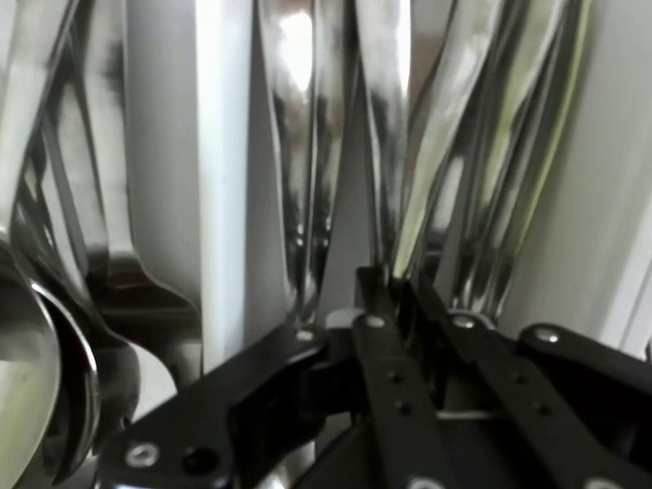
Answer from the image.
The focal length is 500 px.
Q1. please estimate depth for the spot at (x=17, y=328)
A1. about 15.5 cm

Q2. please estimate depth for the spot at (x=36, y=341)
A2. about 15.6 cm

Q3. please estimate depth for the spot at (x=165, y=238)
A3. about 16.9 cm

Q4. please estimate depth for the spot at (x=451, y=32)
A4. about 13.7 cm

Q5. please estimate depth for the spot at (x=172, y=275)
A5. about 17.3 cm

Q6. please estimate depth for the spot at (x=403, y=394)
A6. about 9.3 cm

